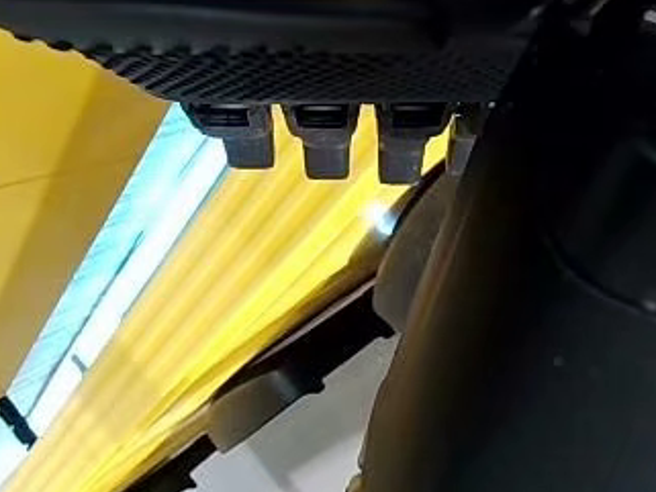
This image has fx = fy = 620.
Prompt: Tell me how far into the scene point [556, 368] sits, measured from the camera.
Response: around 7 cm

Prompt: does point [479, 231] exceed 4 cm in distance from the camera
Answer yes or no.
Response: yes

Prompt: How much distance separates the camera from point [479, 339]?
Response: around 7 cm

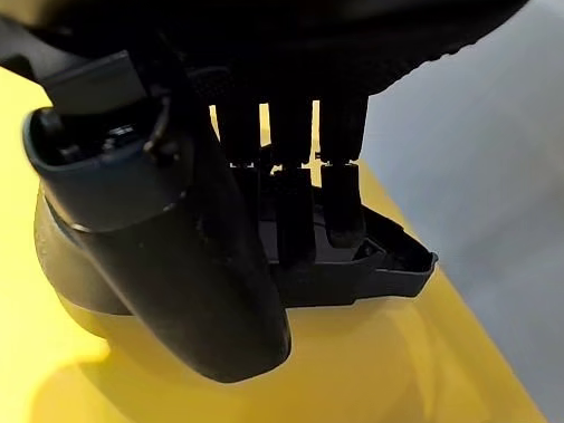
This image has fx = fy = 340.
Prompt: Tell me how far into the scene point [151, 220] sits, measured from the camera.
Response: around 6 cm

Prompt: does point [98, 378] exceed 33 cm in distance from the camera
Answer yes or no.
Response: no

Prompt: How much distance separates the camera from point [227, 390]?
Response: around 18 cm

